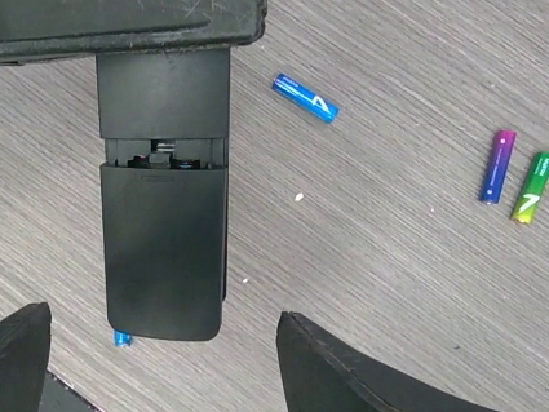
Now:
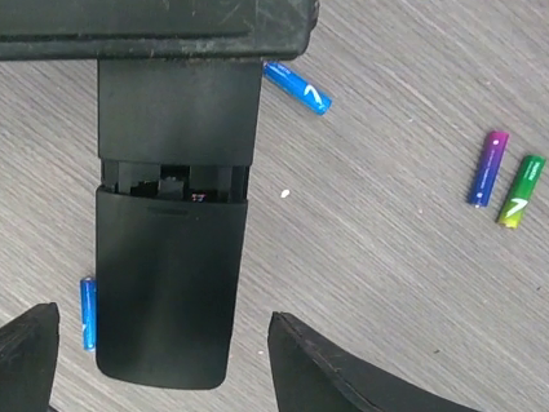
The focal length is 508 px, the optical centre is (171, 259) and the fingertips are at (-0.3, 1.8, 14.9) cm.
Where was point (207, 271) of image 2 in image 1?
[193, 232]
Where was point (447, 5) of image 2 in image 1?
[447, 17]
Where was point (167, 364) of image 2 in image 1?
[166, 319]
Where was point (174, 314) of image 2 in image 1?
[168, 273]
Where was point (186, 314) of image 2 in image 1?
[177, 273]
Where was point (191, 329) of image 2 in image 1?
[184, 286]
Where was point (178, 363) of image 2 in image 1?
[175, 317]
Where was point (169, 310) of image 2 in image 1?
[164, 270]
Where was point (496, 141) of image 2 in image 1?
[503, 140]
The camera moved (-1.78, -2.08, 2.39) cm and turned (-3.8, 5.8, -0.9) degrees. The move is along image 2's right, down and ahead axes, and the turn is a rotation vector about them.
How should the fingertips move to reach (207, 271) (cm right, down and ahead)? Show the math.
In image 1: (193, 232)
Lens distortion: small
Without the rotation = (193, 232) rotated by (3.8, -5.8, 0.9) degrees = (142, 198)
Shift in y = 198 − 271 = -73 px
Pixels from centre = 198 − 259 = -61 px
Depth = (focal length × move down − pixels from centre × move ahead) ÷ shift = (508 × (-2.08) − (-61) × 2.39) ÷ (-73) = (-1056.64 − (-145.79)) ÷ (-73) = -910.85 ÷ (-73) = 12.5 cm
Right of the camera = (x − centre x) × depth ÷ focal length = (207 − 171) × 12.5 ÷ 508 = 0.9 cm
Down from the camera = (y − centre y) × depth ÷ focal length = (271 − 259) × 12.5 ÷ 508 = 0.3 cm
From the fingertips = (right, down, depth) − fingertips = (0.9, 0.3, 12.5) − (-0.3, 1.8, 14.9) = (1.2, -1.5, -2.4) cm
Between the fingers? no
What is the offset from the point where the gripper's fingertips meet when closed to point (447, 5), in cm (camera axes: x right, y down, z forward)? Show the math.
In image 1: (447, 17)
Lens distortion: small
Without the rotation = (447, 17) rotated by (3.8, -5.8, 0.9) degrees = (395, -9)
Shift in x = 395 − 447 = -52 px
Pixels from centre = 395 − 171 = 224 px
Depth = (focal length × move right − pixels from centre × move ahead) ÷ shift = (508 × (-1.78) − 224 × 2.39) ÷ (-52) = (-904.24 − 535.36) ÷ (-52) = -1439.6 ÷ (-52) = 27.7 cm
Right of the camera ≈ 15.3 cm
Down from the camera ≈ -14.0 cm
From the fingertips = (right, down, depth) − fingertips = (15.3, -14.0, 27.7) − (-0.3, 1.8, 14.9) = (15.6, -15.8, 12.8) cm
Between the fingers? no
